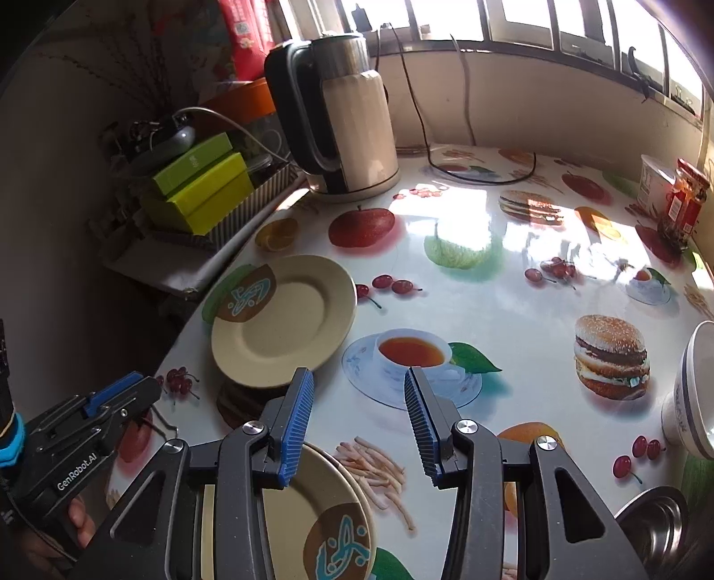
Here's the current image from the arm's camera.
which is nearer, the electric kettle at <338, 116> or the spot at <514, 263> The spot at <514, 263>
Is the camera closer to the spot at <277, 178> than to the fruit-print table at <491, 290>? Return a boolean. False
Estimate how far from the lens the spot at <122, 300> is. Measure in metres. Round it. ~0.72 metres
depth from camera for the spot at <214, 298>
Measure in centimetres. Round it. ~31 centimetres
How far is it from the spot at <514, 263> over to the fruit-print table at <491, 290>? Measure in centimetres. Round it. ~5 centimetres
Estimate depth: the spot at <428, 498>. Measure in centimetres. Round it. ~14 centimetres
